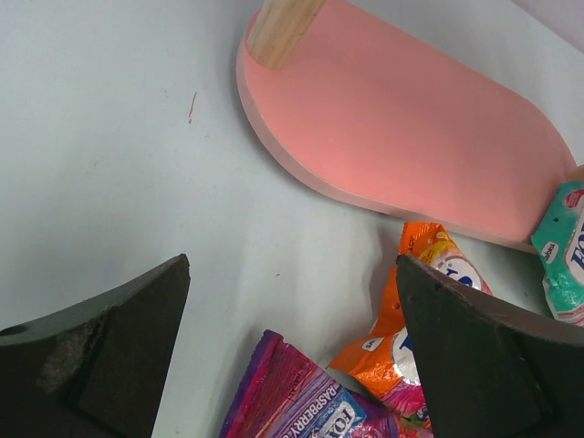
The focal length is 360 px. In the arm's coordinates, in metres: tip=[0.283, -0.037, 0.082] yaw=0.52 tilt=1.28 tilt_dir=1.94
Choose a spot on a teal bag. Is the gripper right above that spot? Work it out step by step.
Teal bag: pixel (558, 237)
Where the gripper would land: (238, 292)
Error right in the image ≈ 0.275 m
Error up in the image ≈ 0.059 m
Image right, in the arm's axes = (cos(yaw), sin(yaw)) = (cos(0.52), sin(0.52)) = (0.868, 0.497)
Image up, in the arm's axes = (-sin(yaw), cos(yaw)) = (-0.497, 0.868)
Move = error right * image right + error up * image up = 0.275 * (0.868, 0.497) + 0.059 * (-0.497, 0.868) = (0.209, 0.188) m
Goal = tip + move = (0.283, -0.037) + (0.209, 0.188) = (0.492, 0.151) m
Distance to move = sqrt(0.209^2 + 0.188^2) = 0.281 m
Lined up (within 0.02 m)? 0.281 >= 0.02, so no
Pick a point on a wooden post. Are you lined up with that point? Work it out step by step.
Wooden post: pixel (285, 20)
Where the gripper would land: (238, 292)
Error right in the image ≈ -0.001 m
Error up in the image ≈ 0.143 m
Image right, in the arm's axes = (cos(yaw), sin(yaw)) = (cos(0.52), sin(0.52)) = (0.868, 0.497)
Image up, in the arm's axes = (-sin(yaw), cos(yaw)) = (-0.497, 0.868)
Move = error right * image right + error up * image up = -0.001 * (0.868, 0.497) + 0.143 * (-0.497, 0.868) = (-0.072, 0.124) m
Goal = tip + move = (0.283, -0.037) + (-0.072, 0.124) = (0.211, 0.087) m
Distance to move = sqrt((-0.072)^2 + 0.124^2) = 0.143 m
Lined up (within 0.02 m)? 0.143 >= 0.02, so no
